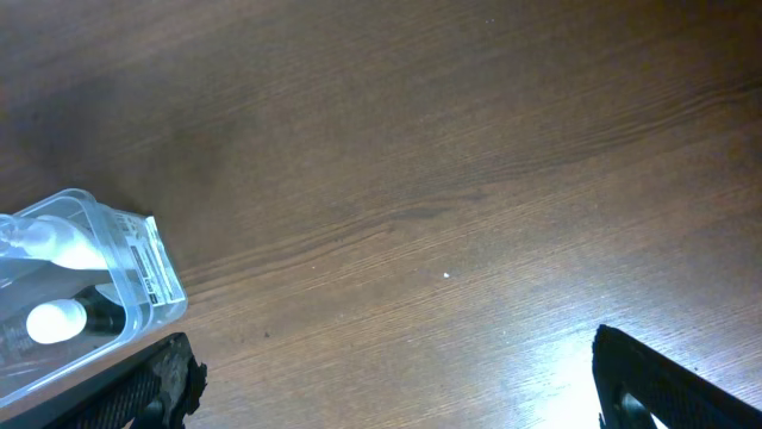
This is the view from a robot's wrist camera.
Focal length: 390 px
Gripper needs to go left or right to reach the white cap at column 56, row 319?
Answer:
To line up with the white cap at column 56, row 319, the gripper must shift left.
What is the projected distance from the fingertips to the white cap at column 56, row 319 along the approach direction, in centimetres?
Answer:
The along-axis distance from the fingertips to the white cap at column 56, row 319 works out to 15.0 centimetres.
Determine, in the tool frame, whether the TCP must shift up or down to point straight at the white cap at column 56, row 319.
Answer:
To aim directly at the white cap at column 56, row 319, the end effector must shift, in its own frame, down.
